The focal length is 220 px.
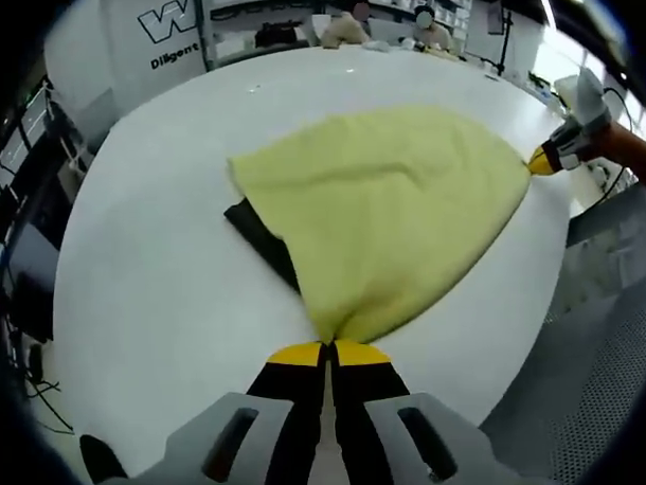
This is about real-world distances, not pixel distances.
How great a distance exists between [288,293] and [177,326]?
0.09 metres

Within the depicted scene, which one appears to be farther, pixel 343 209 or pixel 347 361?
pixel 343 209

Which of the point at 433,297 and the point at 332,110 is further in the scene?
the point at 332,110

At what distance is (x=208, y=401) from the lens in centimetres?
10.1

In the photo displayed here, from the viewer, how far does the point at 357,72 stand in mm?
438

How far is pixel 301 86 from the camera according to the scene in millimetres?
370

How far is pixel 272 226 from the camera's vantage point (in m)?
0.17

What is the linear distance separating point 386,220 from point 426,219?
3.4 centimetres

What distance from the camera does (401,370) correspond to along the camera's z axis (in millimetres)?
112

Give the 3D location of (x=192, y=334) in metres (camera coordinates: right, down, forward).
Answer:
(-0.090, 0.062, 0.126)

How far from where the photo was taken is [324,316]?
0.13 metres

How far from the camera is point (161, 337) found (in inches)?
4.83

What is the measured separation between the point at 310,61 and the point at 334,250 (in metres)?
0.69

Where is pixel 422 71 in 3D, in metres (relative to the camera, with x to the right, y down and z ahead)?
(0.307, -0.542, 0.506)

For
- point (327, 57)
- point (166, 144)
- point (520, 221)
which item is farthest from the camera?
point (327, 57)

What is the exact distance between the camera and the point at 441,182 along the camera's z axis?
0.627 ft

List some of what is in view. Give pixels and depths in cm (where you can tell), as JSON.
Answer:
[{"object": "pale yellow garment", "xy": [390, 205], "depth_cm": 17.6}, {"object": "round white table", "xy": [167, 274], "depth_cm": 15.1}, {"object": "wall sign", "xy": [167, 24]}, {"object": "dark template", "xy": [264, 235], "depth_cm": 16.5}]

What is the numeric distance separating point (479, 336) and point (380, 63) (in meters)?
0.77
